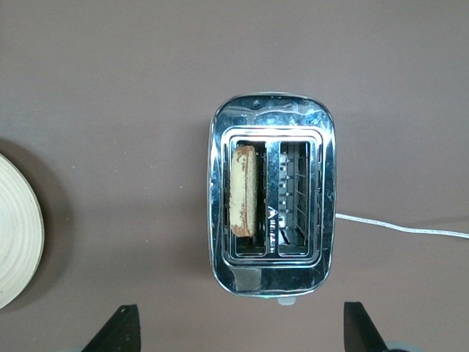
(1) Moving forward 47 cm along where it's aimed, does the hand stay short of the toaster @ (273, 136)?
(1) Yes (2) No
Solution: 2
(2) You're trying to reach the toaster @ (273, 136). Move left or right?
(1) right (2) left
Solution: 1
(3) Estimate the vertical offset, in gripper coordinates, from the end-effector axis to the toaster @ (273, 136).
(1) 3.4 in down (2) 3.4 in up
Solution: 2
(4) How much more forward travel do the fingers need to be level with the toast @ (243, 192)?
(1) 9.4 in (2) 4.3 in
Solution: 1
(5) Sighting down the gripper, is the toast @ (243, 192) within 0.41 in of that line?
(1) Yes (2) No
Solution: 2
